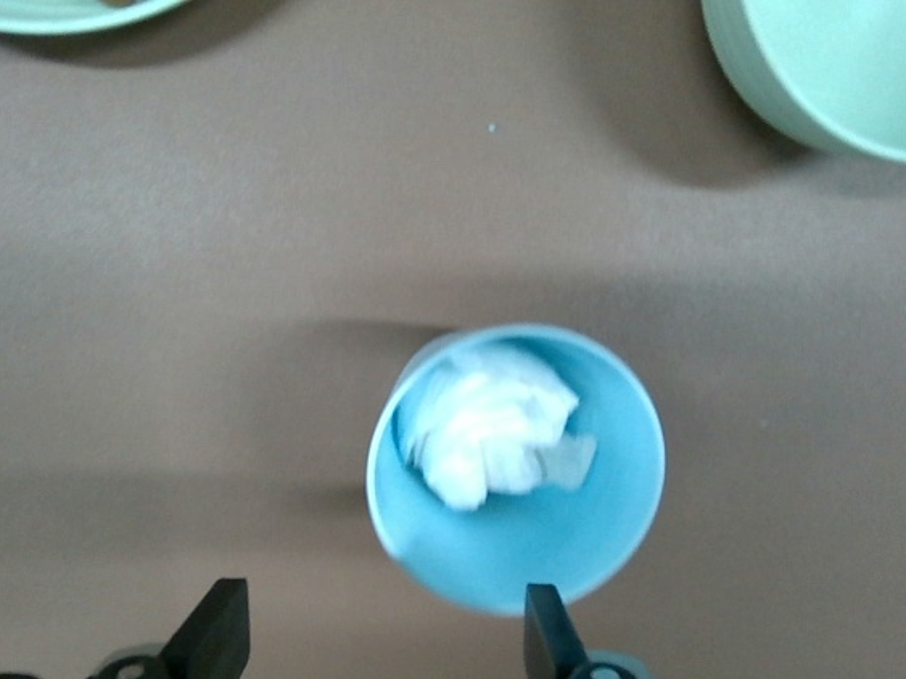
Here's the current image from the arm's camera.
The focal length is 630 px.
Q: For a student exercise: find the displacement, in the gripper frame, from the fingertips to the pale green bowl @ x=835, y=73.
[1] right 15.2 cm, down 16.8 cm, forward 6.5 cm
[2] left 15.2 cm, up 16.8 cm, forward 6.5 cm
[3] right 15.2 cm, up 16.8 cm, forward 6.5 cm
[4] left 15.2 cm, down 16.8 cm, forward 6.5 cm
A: 3
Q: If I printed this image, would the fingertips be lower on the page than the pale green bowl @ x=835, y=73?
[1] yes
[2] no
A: 1
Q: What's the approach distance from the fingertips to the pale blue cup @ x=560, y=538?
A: 2.9 cm
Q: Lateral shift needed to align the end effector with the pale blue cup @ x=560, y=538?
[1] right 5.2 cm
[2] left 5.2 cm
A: 1
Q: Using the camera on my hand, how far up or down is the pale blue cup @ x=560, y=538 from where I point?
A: up 1.5 cm
